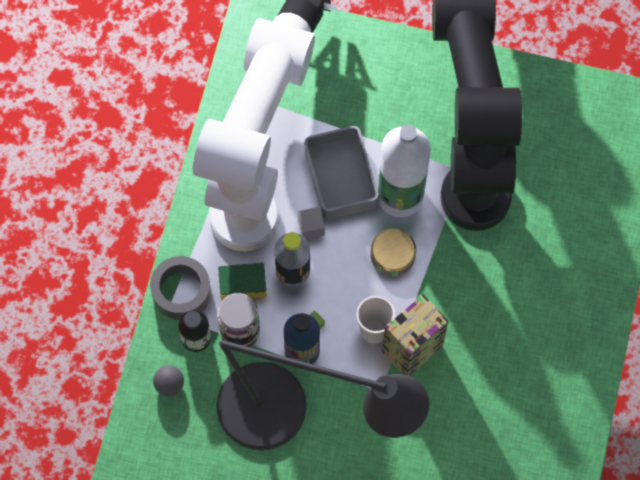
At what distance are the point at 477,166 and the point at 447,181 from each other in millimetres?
190

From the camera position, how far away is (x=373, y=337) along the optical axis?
11.374 feet

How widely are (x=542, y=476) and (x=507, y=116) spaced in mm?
658

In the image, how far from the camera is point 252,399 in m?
3.47

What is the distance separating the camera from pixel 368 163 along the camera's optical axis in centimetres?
359.3

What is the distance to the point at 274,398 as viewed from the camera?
3471mm

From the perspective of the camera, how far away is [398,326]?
11.042 ft

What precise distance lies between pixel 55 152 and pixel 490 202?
4.443 ft

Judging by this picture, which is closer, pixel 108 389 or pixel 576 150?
pixel 576 150

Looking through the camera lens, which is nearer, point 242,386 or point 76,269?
point 242,386

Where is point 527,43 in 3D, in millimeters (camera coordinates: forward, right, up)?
(4613, 502, 475)

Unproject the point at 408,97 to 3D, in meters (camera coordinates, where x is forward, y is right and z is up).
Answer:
(3.690, 0.171, 0.276)

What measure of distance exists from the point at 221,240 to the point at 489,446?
0.63 meters

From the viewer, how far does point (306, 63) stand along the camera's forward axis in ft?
11.54

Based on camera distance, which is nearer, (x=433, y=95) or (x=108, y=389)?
(x=433, y=95)

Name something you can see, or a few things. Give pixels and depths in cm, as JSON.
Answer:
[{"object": "box", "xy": [414, 335], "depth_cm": 336.0}]

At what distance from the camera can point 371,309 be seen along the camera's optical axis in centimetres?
349.2

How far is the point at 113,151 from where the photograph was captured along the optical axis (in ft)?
14.81
